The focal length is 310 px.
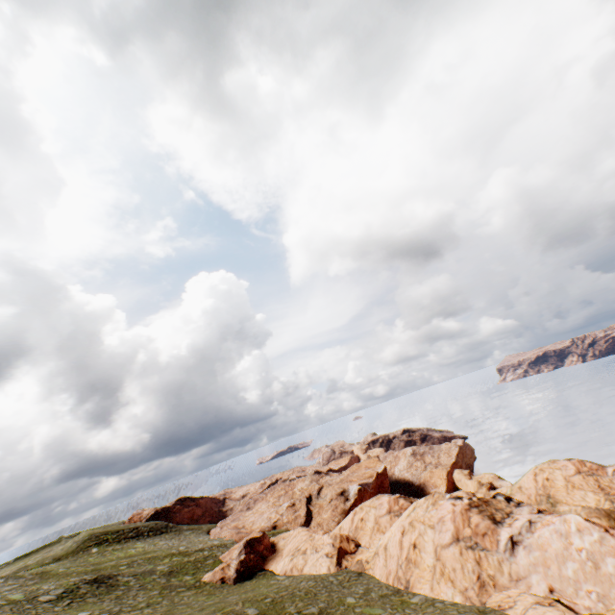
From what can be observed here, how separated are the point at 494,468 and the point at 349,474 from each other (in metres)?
36.4

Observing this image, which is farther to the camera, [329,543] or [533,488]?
[533,488]

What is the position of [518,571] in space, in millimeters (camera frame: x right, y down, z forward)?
(13944, 17438, 20328)

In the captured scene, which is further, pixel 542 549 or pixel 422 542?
pixel 422 542

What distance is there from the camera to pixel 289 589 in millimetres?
25125

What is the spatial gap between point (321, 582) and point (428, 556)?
946cm

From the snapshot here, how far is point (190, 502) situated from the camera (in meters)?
78.2

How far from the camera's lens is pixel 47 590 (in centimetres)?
2841

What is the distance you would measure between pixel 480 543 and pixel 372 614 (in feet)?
30.3

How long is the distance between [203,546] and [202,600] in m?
24.4

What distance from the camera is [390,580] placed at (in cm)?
2517

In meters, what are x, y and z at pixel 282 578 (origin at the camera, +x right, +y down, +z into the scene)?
(-2.53, 26.98, 30.56)

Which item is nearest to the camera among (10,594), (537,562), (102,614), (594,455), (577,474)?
(537,562)

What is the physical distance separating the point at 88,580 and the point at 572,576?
137 ft

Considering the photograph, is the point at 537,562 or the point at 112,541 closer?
the point at 537,562

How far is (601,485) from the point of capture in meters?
37.5

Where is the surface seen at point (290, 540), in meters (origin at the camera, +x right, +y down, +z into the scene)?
(-2.23, 30.93, 40.81)

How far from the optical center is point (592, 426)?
79.8 m

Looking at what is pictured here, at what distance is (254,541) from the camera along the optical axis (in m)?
39.1

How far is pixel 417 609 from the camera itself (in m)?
20.3

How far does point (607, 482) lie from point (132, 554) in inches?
2597

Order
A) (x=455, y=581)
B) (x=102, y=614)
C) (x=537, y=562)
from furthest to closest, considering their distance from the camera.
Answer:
(x=102, y=614) > (x=455, y=581) > (x=537, y=562)

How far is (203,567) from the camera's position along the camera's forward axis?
37.1 meters
